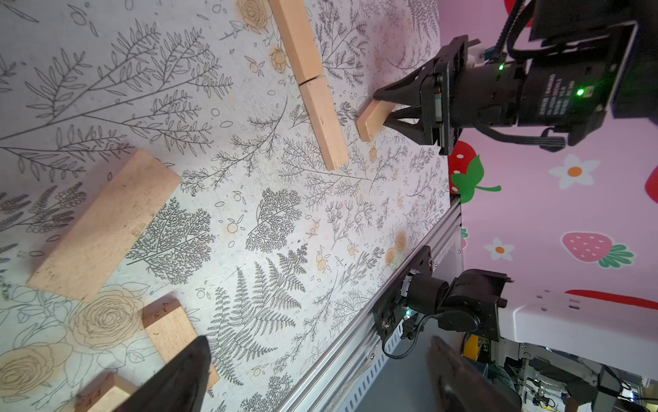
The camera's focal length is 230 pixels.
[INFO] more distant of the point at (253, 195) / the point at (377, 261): The point at (377, 261).
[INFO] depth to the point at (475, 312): 13.0 in.
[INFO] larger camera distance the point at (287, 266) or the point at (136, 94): The point at (287, 266).
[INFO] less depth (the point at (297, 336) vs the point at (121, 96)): The point at (121, 96).
